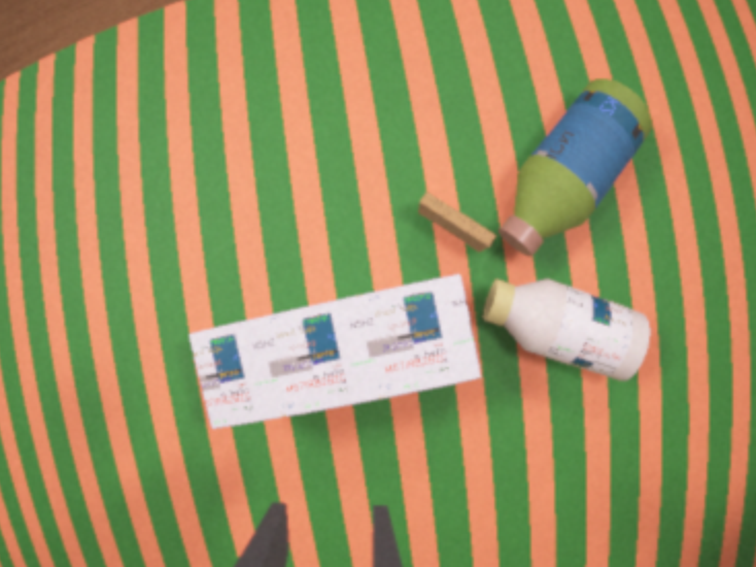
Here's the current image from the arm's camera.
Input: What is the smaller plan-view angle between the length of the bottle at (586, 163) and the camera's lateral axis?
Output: 51°.
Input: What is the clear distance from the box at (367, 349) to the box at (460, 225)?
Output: 3 cm.
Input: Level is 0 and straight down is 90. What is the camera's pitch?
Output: 87°.
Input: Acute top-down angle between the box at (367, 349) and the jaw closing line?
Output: 13°.
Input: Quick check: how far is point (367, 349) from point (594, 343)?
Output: 16 cm.
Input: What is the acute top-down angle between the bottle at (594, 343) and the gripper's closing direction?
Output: 16°.
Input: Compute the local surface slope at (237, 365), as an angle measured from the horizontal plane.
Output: 0°.
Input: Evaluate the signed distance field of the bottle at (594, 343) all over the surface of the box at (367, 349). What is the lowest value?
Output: 2 cm.
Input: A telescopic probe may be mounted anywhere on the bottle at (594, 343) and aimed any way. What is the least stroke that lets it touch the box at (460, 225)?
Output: 2 cm.
